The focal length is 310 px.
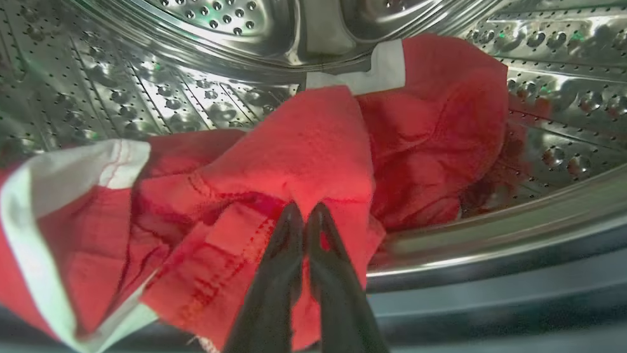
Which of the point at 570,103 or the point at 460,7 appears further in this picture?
the point at 460,7

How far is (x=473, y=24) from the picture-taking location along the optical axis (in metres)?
0.319

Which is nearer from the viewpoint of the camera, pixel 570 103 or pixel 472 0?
pixel 570 103

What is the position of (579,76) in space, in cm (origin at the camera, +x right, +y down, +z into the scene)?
(20.6, -7.8, 23.5)

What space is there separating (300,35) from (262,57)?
0.050 m

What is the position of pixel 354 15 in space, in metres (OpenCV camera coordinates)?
(0.046, -0.176, 0.339)

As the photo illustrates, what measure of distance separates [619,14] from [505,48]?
0.268 ft

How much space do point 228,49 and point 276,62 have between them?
56 millimetres

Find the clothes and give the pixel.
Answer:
[292, 147]

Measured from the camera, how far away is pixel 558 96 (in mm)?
239

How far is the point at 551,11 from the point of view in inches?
10.43

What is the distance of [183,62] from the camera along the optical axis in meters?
0.323

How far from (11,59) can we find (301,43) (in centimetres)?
26.8

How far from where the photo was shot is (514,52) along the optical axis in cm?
28.2

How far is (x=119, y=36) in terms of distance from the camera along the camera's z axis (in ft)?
0.991

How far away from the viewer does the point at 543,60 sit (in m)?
0.260

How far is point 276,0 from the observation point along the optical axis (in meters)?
0.326
